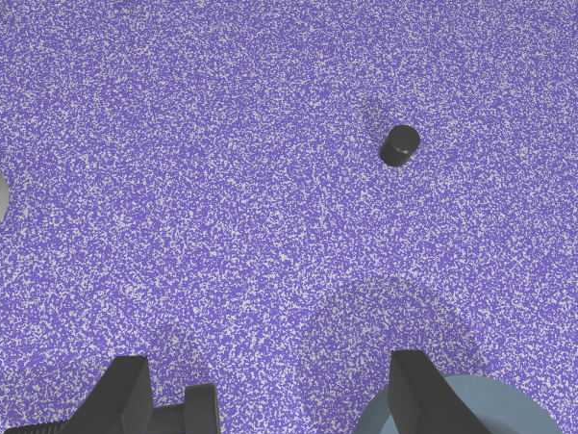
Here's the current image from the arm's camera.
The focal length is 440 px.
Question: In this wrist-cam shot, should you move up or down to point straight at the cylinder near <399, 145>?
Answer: Up

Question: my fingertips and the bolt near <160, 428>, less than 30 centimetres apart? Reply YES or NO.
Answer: YES

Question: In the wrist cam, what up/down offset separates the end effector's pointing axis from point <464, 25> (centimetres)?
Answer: 12.0 centimetres up

